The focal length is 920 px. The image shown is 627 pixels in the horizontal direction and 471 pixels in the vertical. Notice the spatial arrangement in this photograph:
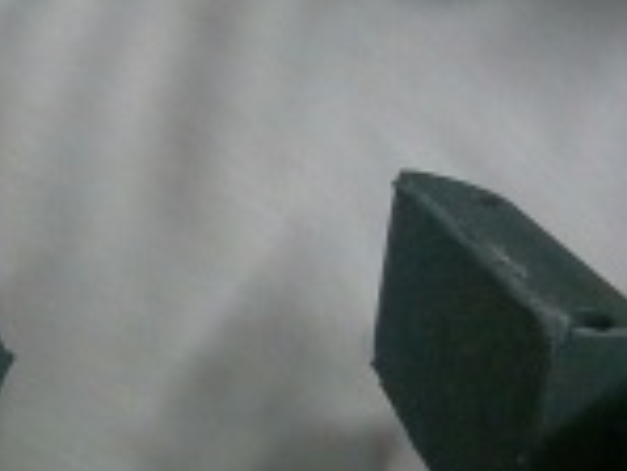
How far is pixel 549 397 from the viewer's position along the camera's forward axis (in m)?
0.071

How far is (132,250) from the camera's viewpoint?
0.394 feet

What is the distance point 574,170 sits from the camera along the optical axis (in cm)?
15.7

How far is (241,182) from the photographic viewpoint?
13.1cm

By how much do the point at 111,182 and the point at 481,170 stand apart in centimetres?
6.0

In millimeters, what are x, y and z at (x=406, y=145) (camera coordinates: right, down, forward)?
(13, -14, 149)

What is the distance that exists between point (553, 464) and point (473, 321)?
13 mm

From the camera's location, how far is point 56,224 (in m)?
0.120

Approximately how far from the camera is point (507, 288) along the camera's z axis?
0.249ft

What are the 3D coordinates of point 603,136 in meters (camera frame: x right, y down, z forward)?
(0.046, -0.016, 0.163)

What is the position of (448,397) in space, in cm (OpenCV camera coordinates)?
(1.1, 1.4, 8.2)

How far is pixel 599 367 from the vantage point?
0.233 ft

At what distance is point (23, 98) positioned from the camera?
0.436 feet

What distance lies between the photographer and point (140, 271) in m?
0.119
